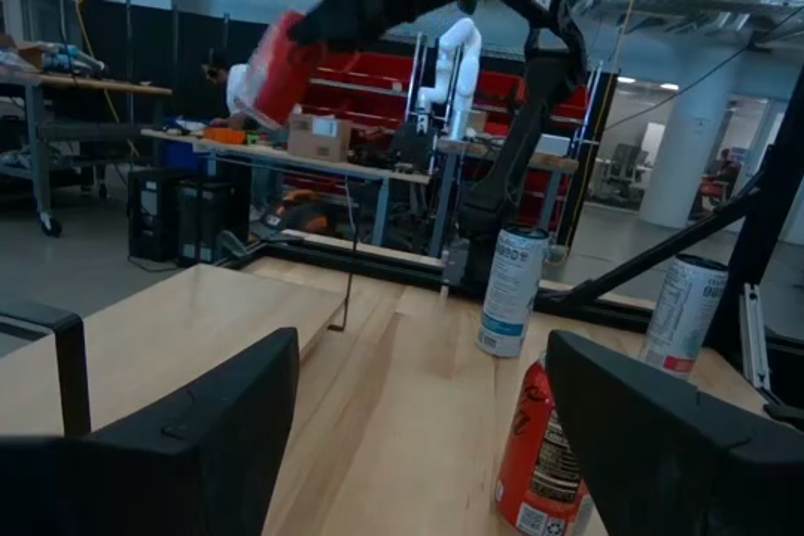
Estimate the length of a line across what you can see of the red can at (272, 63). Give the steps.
Real size: about 6.4 cm
Edges: (253, 52), (307, 84)
Size in the image = sqrt((307 - 253)^2 + (84 - 52)^2) = 63 px
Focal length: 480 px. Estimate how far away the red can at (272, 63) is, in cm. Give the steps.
Distance = focal length * real size / size in the image = 480 * 6.4 / 63 = 48.8 cm
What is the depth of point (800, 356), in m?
0.702
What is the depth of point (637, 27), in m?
4.401
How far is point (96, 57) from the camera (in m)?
3.956
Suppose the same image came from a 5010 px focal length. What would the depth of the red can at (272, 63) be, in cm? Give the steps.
Distance = focal length * real size / size in the image = 5010 * 6.4 / 63 = 509.0 cm
